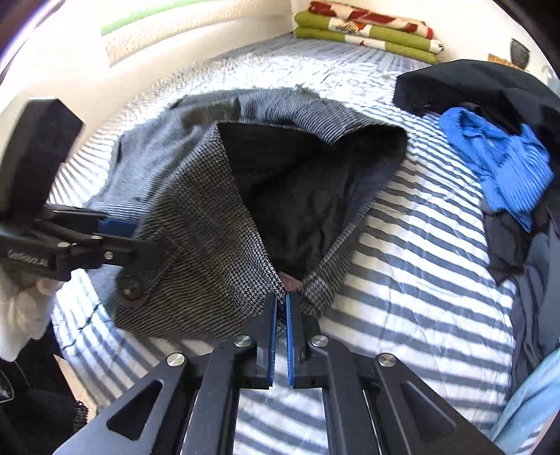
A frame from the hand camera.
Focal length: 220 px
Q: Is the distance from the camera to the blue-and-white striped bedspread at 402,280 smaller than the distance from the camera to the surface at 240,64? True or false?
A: true
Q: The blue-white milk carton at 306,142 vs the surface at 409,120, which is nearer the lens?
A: no blue-white milk carton in this image
